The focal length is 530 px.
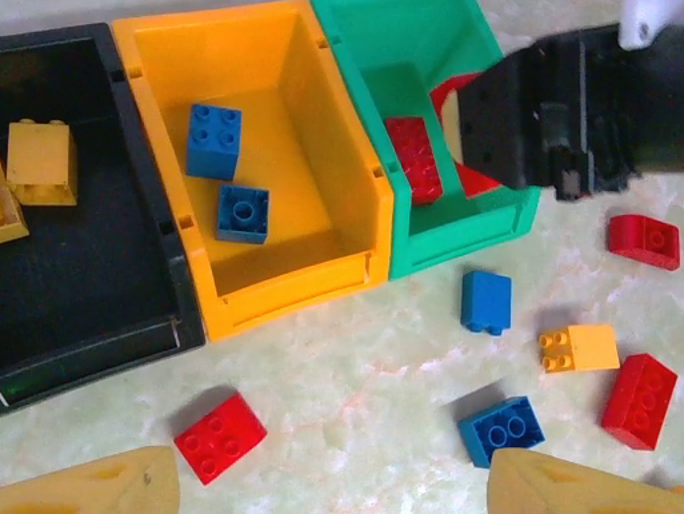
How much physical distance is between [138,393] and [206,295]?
0.083 meters

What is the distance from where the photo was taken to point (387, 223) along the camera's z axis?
315mm

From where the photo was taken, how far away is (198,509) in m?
0.297

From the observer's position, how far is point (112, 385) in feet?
0.996

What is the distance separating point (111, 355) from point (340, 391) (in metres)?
0.145

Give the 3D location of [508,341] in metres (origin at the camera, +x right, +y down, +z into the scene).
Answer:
(0.124, 0.063, 0.390)

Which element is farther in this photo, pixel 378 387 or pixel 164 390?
pixel 378 387

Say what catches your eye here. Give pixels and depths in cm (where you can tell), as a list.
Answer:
- black bin [47,290]: 30.5 cm
- orange bin [300,270]

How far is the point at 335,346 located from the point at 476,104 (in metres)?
0.179

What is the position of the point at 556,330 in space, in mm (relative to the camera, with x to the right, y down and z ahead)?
(155, 53, 381)

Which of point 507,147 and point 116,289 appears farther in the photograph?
point 116,289

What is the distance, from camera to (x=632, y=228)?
16.95 inches

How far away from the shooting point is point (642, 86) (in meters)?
0.199

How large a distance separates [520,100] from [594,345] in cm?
21.8

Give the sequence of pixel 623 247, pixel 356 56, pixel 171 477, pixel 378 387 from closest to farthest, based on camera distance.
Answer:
pixel 171 477 → pixel 378 387 → pixel 356 56 → pixel 623 247

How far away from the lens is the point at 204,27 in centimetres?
30.4

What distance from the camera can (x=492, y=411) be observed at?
34.5 cm

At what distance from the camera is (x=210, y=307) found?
0.931 ft
